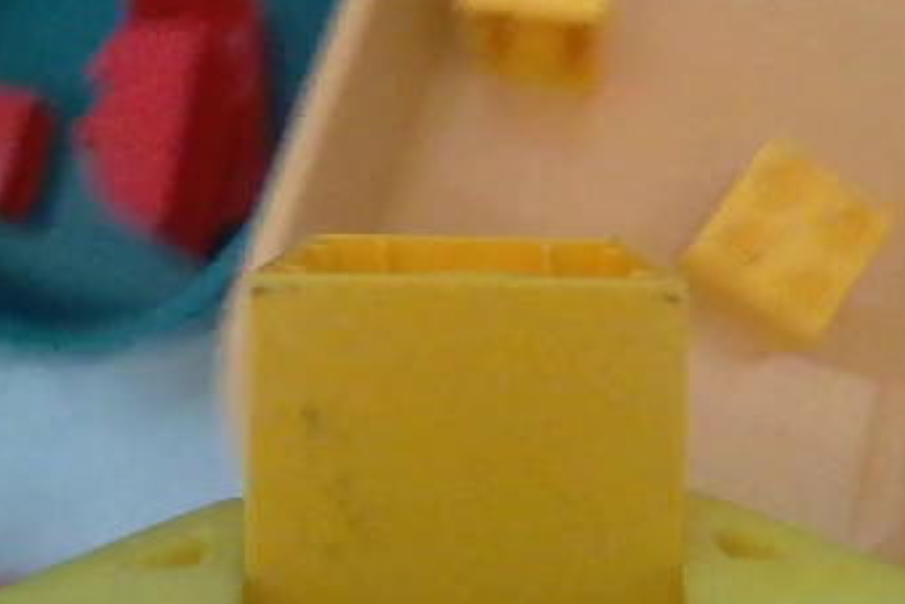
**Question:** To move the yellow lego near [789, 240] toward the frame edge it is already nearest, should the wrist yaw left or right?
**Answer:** Left.

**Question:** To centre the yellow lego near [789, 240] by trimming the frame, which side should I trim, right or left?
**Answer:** Left.

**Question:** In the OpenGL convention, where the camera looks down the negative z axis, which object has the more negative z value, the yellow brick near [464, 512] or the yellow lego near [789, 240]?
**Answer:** The yellow lego.

